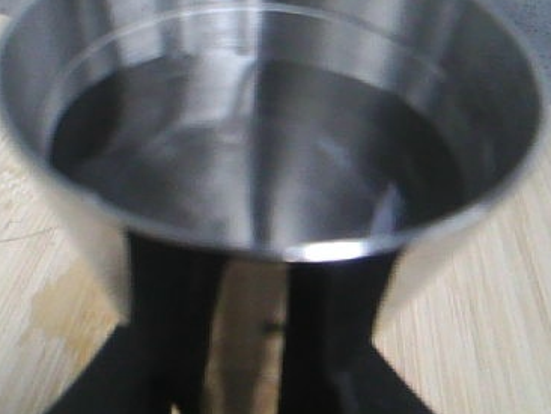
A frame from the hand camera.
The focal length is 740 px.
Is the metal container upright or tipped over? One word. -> Upright
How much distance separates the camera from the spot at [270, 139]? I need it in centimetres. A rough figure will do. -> 9
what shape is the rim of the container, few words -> Round, a circular rim
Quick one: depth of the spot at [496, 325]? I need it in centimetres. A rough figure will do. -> 21
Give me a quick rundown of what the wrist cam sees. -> A shiny metal cup-like container fills most of the view, seen from above at an angle. It's on a light wood-grain surface, with dark shapes at the bottom edge that are either gripper parts or their reflection. The image is a bit blurry.
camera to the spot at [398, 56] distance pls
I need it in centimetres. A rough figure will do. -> 8
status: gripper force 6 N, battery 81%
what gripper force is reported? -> 6 N
